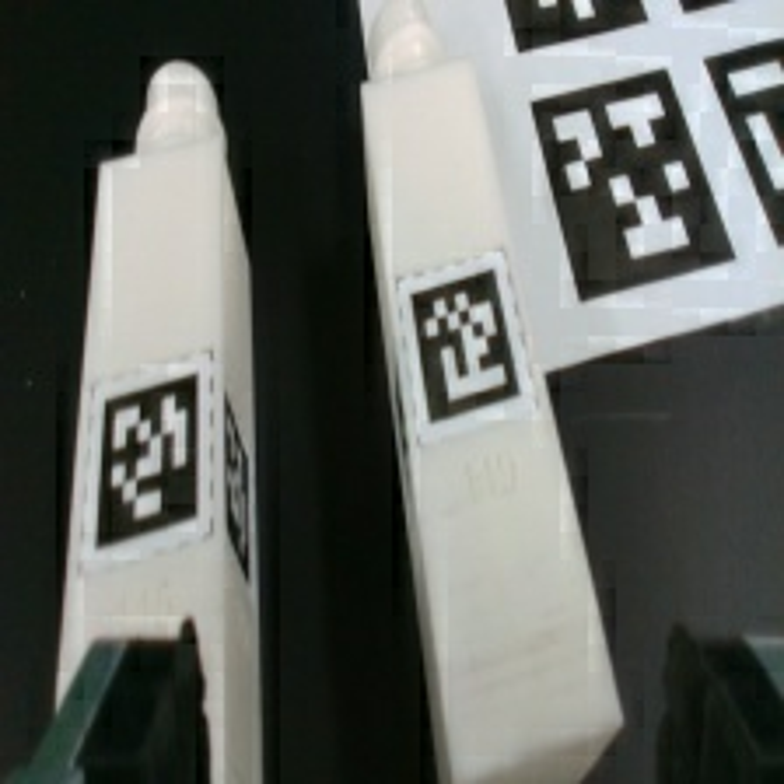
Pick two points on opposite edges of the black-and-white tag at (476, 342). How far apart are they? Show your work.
True span ≈ 2.6 cm
Edge pixels: (404, 358), (520, 333)
Span in the image = sqrt((520 - 404)^2 + (358 - 333)^2) = 119 px
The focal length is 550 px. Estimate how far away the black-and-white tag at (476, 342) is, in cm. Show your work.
Depth = focal length * true span / span in the image = 550 * 2.6 / 119 = 12.0 cm
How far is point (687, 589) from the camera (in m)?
0.132
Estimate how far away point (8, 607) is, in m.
0.137
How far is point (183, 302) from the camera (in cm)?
12.6
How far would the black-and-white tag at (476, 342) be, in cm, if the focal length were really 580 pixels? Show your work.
Depth = focal length * true span / span in the image = 580 * 2.6 / 119 = 12.7 cm
